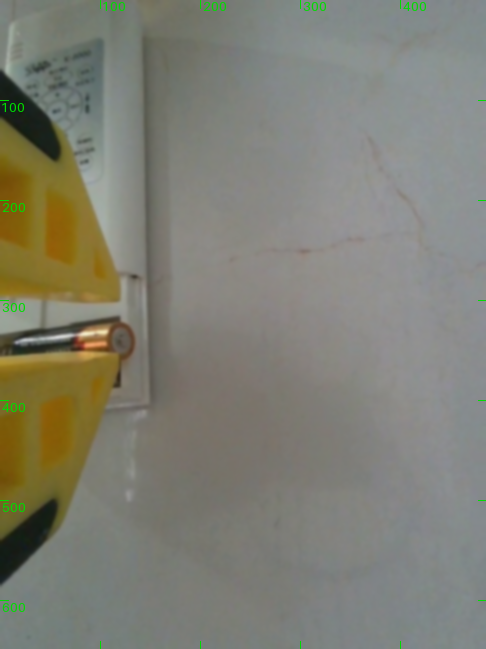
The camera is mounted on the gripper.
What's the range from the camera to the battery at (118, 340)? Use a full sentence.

The picture puts the battery at (118, 340) at a depth of 10.7 cm.

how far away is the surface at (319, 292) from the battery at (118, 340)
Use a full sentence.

The real-world distance between the battery at (118, 340) and the surface at (319, 292) is approximately 5.9 cm.

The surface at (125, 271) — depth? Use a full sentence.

The depth of the surface at (125, 271) is 12.0 cm.

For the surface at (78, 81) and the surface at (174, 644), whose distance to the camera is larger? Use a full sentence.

Of the surface at (78, 81) and the surface at (174, 644), the one farther from the camera is the surface at (78, 81).

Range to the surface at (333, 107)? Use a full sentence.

Along the camera's viewing axis, the surface at (333, 107) is 13.4 cm out.

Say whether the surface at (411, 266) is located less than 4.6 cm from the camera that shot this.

No.

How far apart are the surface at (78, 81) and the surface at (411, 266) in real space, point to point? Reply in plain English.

Straight-line distance, the surface at (78, 81) to the surface at (411, 266): 12.9 cm.

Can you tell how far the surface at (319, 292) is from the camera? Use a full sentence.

The z-distance from the camera to the surface at (319, 292) is 11.9 cm.

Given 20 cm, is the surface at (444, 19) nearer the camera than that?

Yes.

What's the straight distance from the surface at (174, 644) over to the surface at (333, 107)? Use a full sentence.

The distance from the surface at (174, 644) to the surface at (333, 107) is 16.7 cm.

